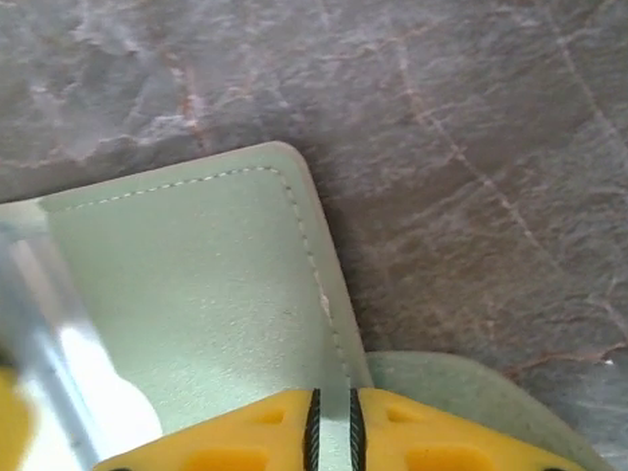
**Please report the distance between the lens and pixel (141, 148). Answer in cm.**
Looks like 9.8 cm.

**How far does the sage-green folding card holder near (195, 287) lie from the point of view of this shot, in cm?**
10.5 cm.

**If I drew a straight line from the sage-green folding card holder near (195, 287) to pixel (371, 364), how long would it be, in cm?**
Close to 3.7 cm.

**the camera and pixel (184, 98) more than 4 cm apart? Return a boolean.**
true

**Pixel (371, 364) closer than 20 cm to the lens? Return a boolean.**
true

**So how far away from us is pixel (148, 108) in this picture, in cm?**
It's roughly 9.4 cm from the lens.

